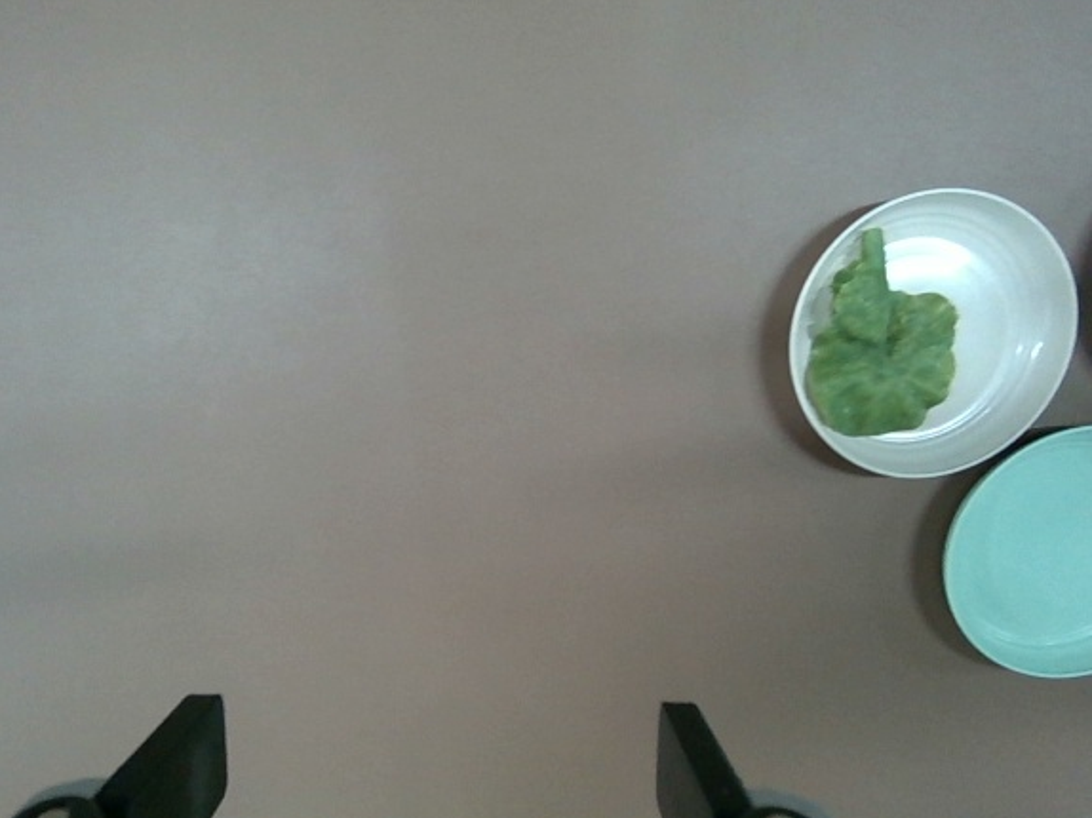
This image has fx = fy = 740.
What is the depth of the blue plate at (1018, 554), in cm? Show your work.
Real size ≈ 17.1 cm
Opposite edges: (1017, 453), (1017, 670)
Apparent size = 670 − 453 = 217 px
Distance = focal length × real size ÷ apparent size = 740 × 17.1 ÷ 217 = 58.3 cm
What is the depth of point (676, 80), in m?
0.493
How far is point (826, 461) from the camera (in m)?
0.552
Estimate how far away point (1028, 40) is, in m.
0.488
